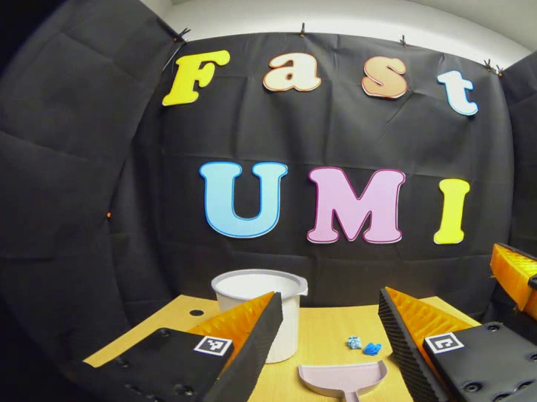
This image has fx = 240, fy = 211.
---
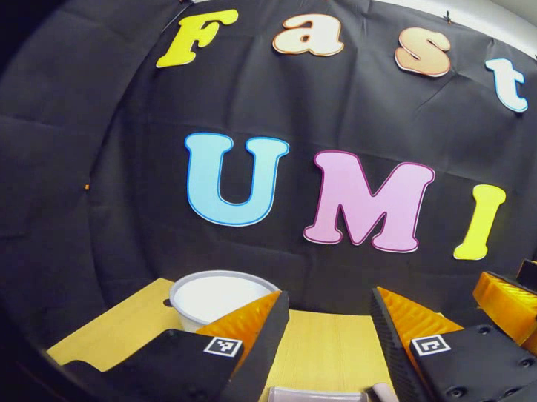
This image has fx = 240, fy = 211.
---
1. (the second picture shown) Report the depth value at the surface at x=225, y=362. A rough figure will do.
Maybe 63 millimeters.
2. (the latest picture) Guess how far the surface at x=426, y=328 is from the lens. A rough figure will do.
Roughly 67 millimeters from the viewpoint.
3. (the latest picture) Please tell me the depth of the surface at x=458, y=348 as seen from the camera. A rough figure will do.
46 millimeters or so.
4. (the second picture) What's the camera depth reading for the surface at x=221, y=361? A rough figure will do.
About 63 millimeters from the camera.
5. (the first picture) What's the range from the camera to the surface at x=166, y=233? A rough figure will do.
Estimated at 660 millimeters.
